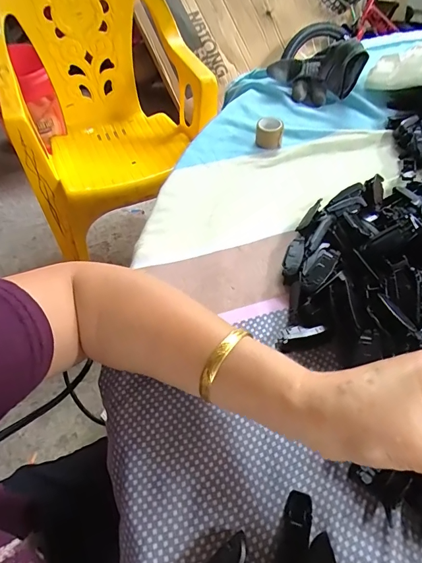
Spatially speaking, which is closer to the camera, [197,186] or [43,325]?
[43,325]

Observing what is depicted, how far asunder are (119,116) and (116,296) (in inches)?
49.69

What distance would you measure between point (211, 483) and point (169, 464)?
32mm

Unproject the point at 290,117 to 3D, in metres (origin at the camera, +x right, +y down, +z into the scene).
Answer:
(0.110, -0.228, 0.533)

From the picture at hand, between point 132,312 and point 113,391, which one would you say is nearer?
point 132,312

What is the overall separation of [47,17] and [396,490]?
5.106ft

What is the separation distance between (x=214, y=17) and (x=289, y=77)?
1641 millimetres

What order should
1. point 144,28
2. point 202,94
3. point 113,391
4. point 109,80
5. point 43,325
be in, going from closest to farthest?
point 43,325 < point 113,391 < point 202,94 < point 109,80 < point 144,28

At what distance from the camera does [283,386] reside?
0.215 metres

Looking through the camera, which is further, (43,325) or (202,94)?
(202,94)

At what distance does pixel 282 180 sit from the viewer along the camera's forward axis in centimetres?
47.6

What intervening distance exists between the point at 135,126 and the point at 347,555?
1.384m

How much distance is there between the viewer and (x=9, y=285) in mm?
262

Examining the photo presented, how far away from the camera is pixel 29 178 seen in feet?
3.585

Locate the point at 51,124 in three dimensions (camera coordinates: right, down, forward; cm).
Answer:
(-79.5, -78.5, 191.6)

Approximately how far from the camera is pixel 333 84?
22.15 inches

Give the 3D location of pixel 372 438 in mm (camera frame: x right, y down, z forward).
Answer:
(79, 77, 187)

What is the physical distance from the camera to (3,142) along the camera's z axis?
193.4cm

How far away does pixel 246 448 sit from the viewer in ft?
0.914

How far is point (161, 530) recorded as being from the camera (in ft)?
0.820

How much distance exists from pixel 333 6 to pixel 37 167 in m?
1.705

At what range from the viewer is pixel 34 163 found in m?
1.075

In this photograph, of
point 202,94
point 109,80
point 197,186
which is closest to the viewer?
point 197,186
